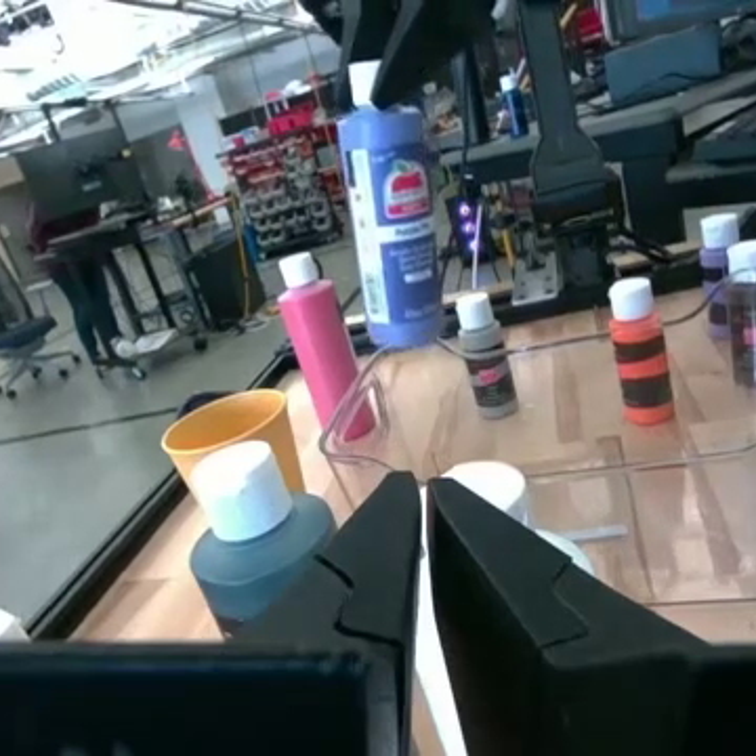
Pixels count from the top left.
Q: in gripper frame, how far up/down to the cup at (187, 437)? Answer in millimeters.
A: Down by 126 mm.
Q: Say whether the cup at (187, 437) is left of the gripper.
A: Yep.
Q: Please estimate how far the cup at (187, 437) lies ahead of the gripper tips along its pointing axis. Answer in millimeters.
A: About 303 mm.
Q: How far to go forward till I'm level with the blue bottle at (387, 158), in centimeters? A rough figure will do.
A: About 27 cm.
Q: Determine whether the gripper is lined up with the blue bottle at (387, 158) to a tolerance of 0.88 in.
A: Nope.
